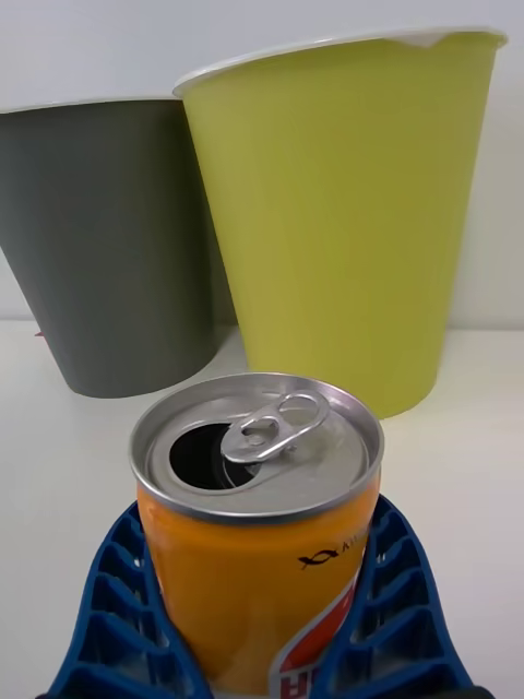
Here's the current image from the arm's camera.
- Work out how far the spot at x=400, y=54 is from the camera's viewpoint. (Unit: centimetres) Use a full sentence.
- Along the camera's viewing axis, the spot at x=400, y=54 is 19.5 centimetres out.
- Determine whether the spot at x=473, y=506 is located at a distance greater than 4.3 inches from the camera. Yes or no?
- Yes
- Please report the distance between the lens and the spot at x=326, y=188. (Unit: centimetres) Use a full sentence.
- From the lens, the spot at x=326, y=188 is about 22.9 centimetres away.
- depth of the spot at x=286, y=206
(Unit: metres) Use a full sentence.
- The camera is separated from the spot at x=286, y=206 by 0.240 metres.
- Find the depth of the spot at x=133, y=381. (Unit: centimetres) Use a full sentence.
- Seen from the camera, the spot at x=133, y=381 lies at a depth of 37.7 centimetres.
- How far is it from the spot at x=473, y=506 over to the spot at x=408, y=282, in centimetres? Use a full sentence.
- The distance of the spot at x=473, y=506 from the spot at x=408, y=282 is about 13.3 centimetres.
